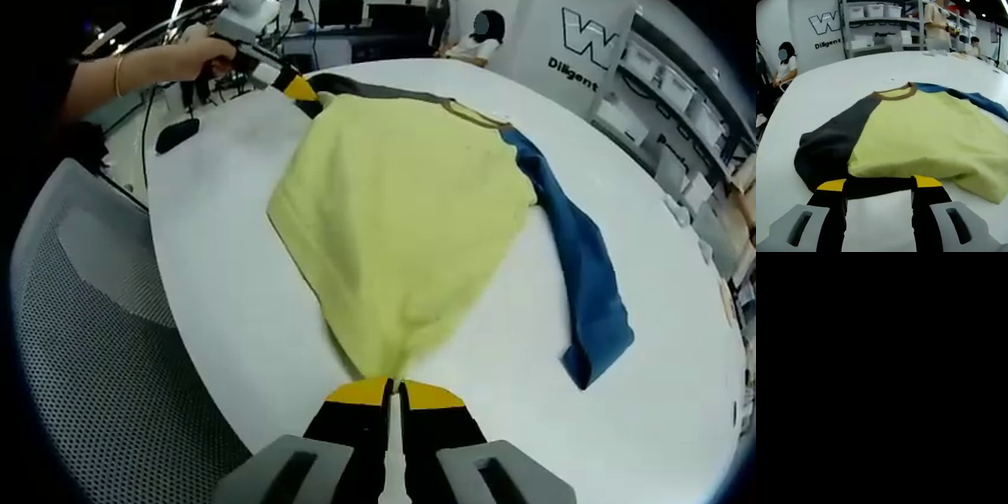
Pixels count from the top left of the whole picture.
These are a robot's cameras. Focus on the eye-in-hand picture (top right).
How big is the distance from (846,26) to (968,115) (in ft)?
6.411

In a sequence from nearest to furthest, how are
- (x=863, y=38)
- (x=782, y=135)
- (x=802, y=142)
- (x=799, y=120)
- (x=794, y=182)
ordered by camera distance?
(x=794, y=182), (x=802, y=142), (x=782, y=135), (x=799, y=120), (x=863, y=38)

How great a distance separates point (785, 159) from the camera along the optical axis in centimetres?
18.5

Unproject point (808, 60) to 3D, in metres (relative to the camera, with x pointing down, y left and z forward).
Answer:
(-1.296, 1.431, 1.792)

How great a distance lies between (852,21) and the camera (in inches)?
51.67

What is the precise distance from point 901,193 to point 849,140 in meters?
0.128

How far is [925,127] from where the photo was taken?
0.231 m

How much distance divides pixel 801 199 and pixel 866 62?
737 millimetres

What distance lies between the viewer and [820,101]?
343 millimetres

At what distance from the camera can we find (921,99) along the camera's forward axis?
0.989 ft

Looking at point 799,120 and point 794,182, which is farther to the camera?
point 799,120

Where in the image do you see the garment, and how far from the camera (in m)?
(919, 140), 0.208 m

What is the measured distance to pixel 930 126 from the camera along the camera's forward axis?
231 mm

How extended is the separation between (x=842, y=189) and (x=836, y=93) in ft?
1.137

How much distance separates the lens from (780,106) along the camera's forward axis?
36.3 centimetres

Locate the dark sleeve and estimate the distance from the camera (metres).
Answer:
[825,149], 0.173 metres

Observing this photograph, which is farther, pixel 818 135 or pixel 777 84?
pixel 777 84

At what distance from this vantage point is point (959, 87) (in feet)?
1.222

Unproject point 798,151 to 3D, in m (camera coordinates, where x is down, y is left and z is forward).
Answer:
(0.042, 0.134, 0.158)
